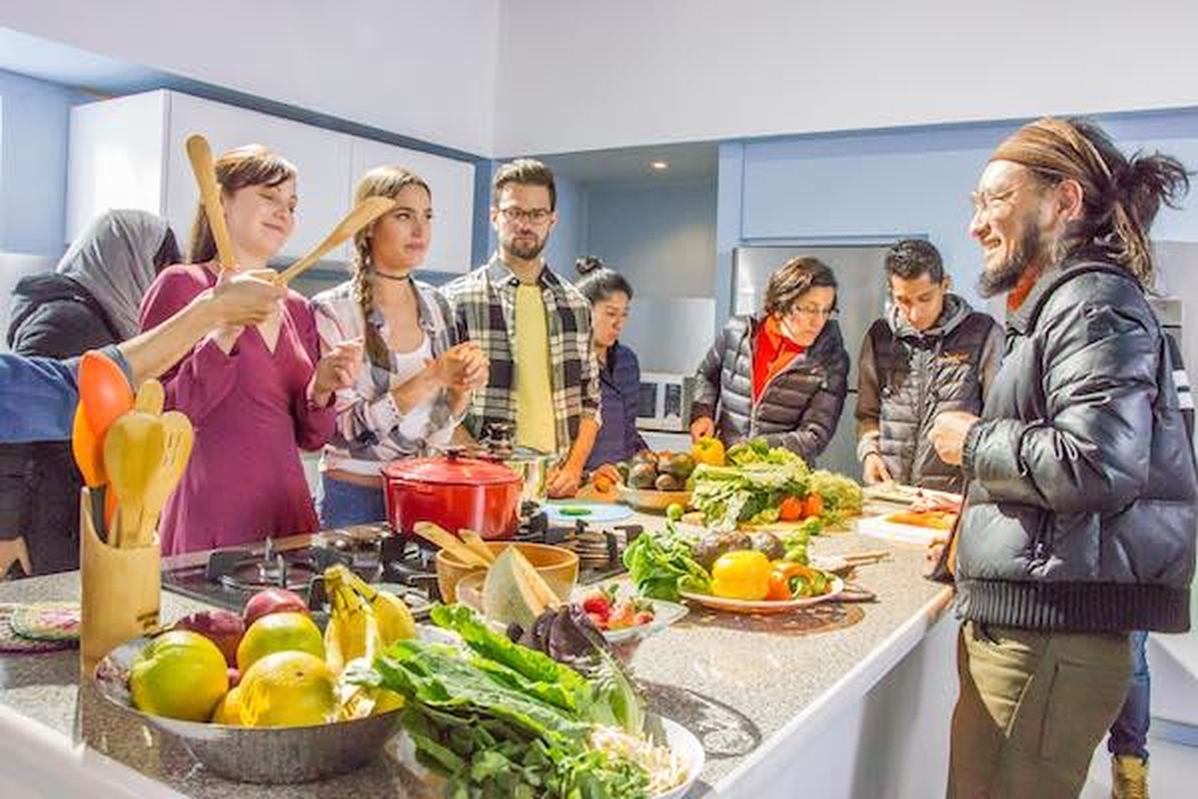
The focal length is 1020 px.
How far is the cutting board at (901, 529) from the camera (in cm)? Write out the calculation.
Edge pixels: (856, 523), (947, 535)
True span ≈ 18.0 cm
Span in pixels = √((947 − 856)² + (535 − 523)²) = 92 px
Distance from the camera = focal length × true span / span in pixels = 1020 × 18.0 / 92 = 199.6 cm
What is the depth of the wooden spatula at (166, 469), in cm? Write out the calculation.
Edge pixels: (179, 413), (156, 539)
True span ≈ 11.7 cm
Span in pixels = √((179 − 156)² + (539 − 413)²) = 128 px
Distance from the camera = focal length × true span / span in pixels = 1020 × 11.7 / 128 = 93.2 cm
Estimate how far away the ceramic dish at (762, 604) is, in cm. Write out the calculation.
Edge pixels: (688, 603), (844, 587)
True span ≈ 20.8 cm
Span in pixels = √((844 − 688)² + (603 − 587)²) = 157 px
Distance from the camera = focal length × true span / span in pixels = 1020 × 20.8 / 157 = 135.1 cm
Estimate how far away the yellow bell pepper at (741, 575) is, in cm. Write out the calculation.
Edge pixels: (711, 575), (771, 575)
True span ≈ 8.1 cm
Span in pixels = 771 − 711 = 60 px
Distance from the camera = focal length × true span / span in pixels = 1020 × 8.1 / 60 = 137.7 cm
